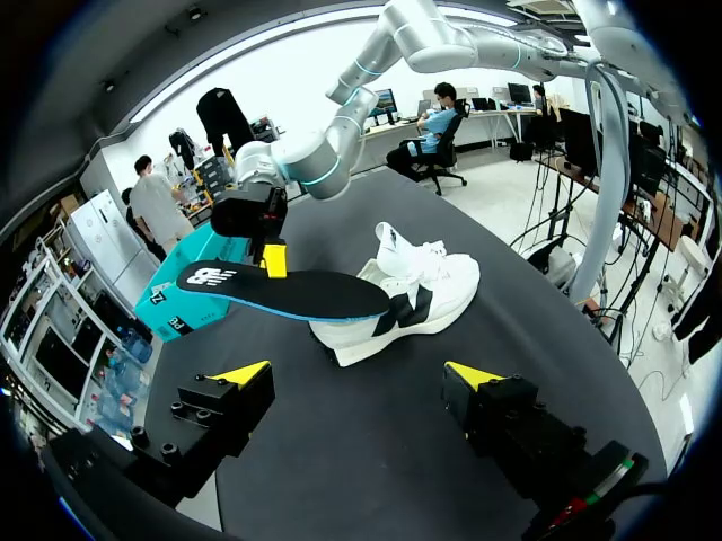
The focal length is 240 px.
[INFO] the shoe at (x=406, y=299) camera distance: 32.7 cm
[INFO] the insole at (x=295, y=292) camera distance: 24.9 cm
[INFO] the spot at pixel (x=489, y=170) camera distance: 252.9 cm
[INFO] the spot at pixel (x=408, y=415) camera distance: 27.1 cm
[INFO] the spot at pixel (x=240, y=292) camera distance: 23.2 cm
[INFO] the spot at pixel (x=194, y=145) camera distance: 191.0 cm
